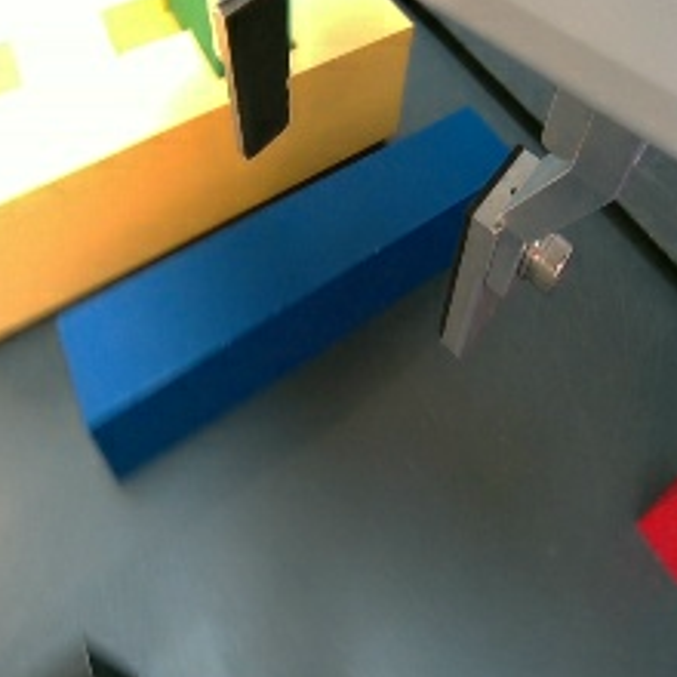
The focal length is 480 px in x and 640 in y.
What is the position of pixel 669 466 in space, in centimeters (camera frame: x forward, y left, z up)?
(20.4, -13.8, -4.0)

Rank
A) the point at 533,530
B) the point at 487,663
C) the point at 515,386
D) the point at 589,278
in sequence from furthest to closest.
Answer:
the point at 589,278
the point at 515,386
the point at 533,530
the point at 487,663

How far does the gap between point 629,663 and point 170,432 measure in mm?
175

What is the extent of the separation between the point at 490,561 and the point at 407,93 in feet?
0.696

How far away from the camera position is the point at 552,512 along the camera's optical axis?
19.1 centimetres

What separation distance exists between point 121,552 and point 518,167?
16.1cm

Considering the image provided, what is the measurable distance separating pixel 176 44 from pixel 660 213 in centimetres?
24.5

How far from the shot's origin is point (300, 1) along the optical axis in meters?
0.235

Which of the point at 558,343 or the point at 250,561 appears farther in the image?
the point at 558,343

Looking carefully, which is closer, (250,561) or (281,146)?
(250,561)

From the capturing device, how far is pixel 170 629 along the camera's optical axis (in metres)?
0.162

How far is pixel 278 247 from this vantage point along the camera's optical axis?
189mm

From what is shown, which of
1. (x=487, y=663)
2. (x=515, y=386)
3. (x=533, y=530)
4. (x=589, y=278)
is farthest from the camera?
(x=589, y=278)

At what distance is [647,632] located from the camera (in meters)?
0.175

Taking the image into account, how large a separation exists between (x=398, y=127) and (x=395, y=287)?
9.9 cm

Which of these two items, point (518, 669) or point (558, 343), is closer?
point (518, 669)

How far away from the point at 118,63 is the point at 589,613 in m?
0.251

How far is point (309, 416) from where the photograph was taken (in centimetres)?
20.0

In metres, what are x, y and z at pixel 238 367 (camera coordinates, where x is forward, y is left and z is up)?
(0.183, 0.038, -0.008)

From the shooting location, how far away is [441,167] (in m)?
0.216

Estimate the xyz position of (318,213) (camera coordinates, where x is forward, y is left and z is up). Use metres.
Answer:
(0.198, 0.008, 0.039)

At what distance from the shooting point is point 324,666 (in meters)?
0.162

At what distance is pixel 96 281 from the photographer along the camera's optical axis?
21.3 cm
